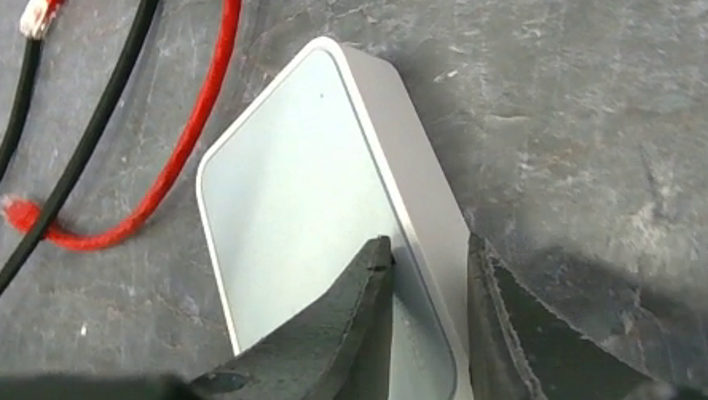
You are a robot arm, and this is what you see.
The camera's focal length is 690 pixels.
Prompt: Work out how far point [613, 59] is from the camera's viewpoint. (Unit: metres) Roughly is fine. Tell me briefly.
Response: Looking through the camera, point [613, 59] is about 0.14 m away.

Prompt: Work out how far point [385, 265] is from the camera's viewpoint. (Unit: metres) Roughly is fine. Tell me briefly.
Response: Looking through the camera, point [385, 265] is about 0.12 m away.

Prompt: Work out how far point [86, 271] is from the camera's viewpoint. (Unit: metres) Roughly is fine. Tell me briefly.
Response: Looking through the camera, point [86, 271] is about 0.31 m away.

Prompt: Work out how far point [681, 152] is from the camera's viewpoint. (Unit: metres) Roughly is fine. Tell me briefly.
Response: Looking through the camera, point [681, 152] is about 0.13 m away.

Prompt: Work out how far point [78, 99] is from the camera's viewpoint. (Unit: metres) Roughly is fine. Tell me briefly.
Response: Looking through the camera, point [78, 99] is about 0.34 m away.

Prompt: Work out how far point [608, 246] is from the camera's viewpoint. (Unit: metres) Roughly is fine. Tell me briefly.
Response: Looking through the camera, point [608, 246] is about 0.14 m away.

